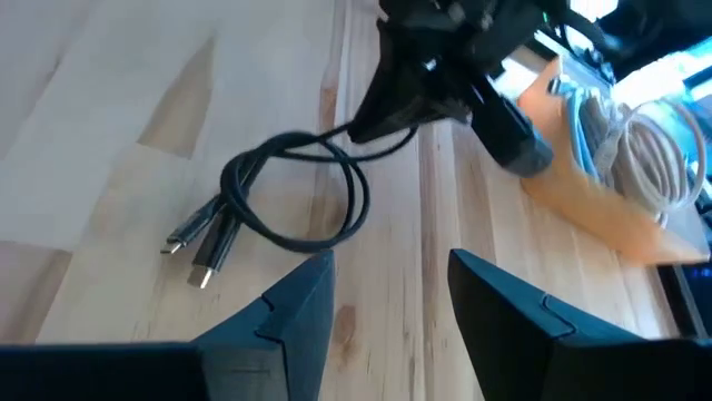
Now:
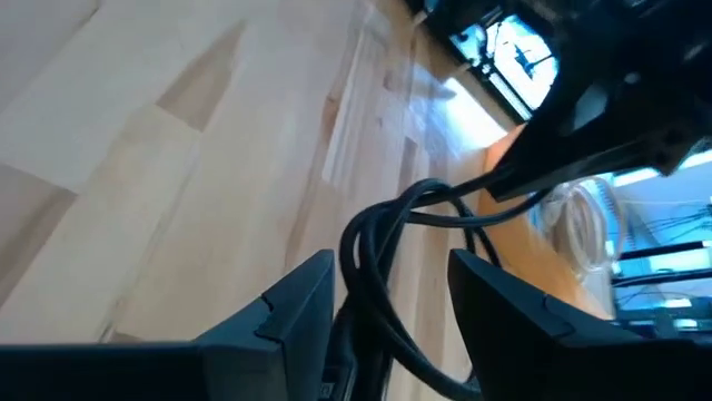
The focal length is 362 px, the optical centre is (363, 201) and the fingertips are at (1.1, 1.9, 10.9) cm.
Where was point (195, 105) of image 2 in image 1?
[179, 132]
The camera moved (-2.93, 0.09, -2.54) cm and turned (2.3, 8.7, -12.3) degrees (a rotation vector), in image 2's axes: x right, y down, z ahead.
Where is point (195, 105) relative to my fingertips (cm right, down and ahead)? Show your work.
Same point in image 1: (179, 132)
Lens distortion: small
With the camera's turn undone = (179, 132) rotated by (-2.3, -8.7, 12.3) degrees = (126, 94)
Parallax in x = 126 - 195 = -69 px
Pixels from centre = 126 - 363 = -237 px
Depth = (focal length * move right - pixels from centre * move ahead) / parallax = (362 * (-2.93) - (-237) * (-2.54)) / (-69) = (-1060.66 - 601.98) / (-69) = -1662.64 / (-69) = 24.1 cm
Right of the camera: about -11.3 cm
Down from the camera: about -6.5 cm
Offset = (right, down, depth) - fingertips = (-11.3, -6.5, 24.1) - (1.1, 1.9, 10.9) = (-12.4, -8.4, 13.2) cm
Would the fingertips close on that exact spot? no
